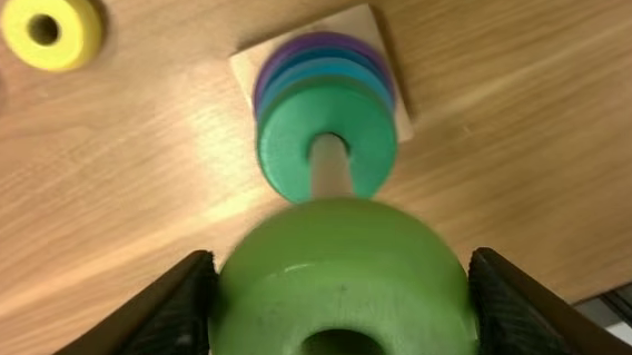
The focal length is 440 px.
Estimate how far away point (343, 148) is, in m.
0.166
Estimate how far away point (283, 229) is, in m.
0.081
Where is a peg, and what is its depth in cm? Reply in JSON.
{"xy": [331, 167], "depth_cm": 14.5}
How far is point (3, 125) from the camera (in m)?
0.268
